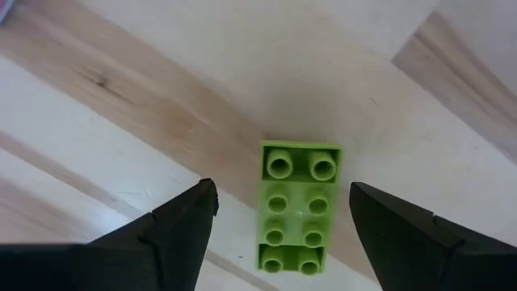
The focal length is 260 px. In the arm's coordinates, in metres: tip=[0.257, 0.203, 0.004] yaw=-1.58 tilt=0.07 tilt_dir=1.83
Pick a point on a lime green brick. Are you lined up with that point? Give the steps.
Lime green brick: pixel (298, 205)
Where the gripper would land: (283, 191)
Gap right in the picture ≈ 0.006 m
Gap up in the picture ≈ -0.004 m
Picture right, in the arm's axes = (cos(yaw), sin(yaw)) = (cos(-1.58), sin(-1.58)) = (-0.009, -1.000)
Picture up, in the arm's axes = (-sin(yaw), cos(yaw)) = (1.000, -0.009)
Move = gap right · picture right + gap up · picture up = 0.006 · (-0.009, -1.000) + (-0.004) · (1.000, -0.009) = (-0.004, -0.006) m
New position = tip + move = (0.257, 0.203) + (-0.004, -0.006) = (0.253, 0.197) m
Length of the move = √((-0.004)² + (-0.006)²) = 0.007 m
Lined up (within 0.02 m)? 0.007 < 0.02, so yes
